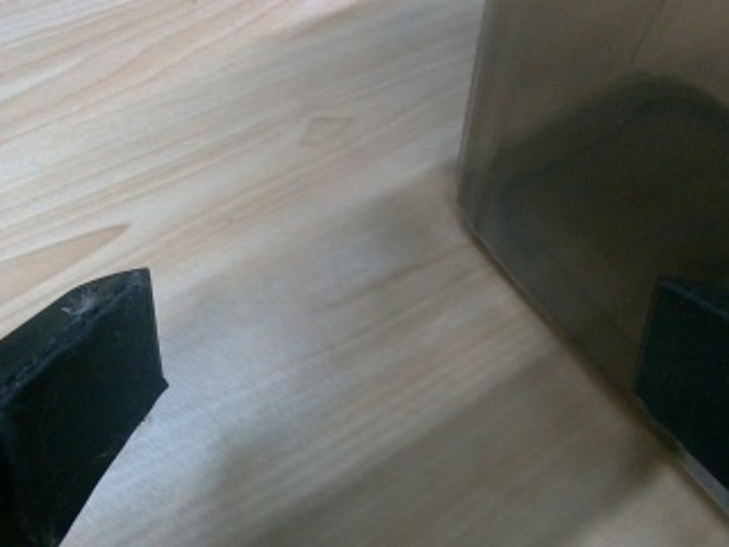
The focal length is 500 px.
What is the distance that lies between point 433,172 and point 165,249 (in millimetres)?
91

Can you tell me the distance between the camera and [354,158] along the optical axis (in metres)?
0.170

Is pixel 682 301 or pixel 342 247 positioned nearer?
pixel 682 301

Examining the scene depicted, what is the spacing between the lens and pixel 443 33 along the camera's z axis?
20.6cm

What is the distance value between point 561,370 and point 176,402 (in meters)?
0.104

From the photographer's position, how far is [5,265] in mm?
142

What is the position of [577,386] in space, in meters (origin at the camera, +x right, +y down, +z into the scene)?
(0.058, 0.031, 0.135)

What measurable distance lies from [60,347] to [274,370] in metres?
0.072

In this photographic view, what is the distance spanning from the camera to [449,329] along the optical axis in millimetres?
141

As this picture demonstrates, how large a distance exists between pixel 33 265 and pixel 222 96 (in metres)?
0.086

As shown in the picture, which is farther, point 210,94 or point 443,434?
point 210,94

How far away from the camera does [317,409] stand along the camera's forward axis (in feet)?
0.420

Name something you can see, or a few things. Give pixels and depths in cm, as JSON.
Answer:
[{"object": "container wall", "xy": [620, 147], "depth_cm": 9.7}]

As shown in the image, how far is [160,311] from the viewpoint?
0.138 m

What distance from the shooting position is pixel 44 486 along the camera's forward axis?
6.1 centimetres

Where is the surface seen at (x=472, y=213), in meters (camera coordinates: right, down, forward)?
(0.033, -0.019, 0.153)

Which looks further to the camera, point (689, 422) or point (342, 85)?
point (342, 85)

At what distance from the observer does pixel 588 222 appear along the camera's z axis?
110 mm
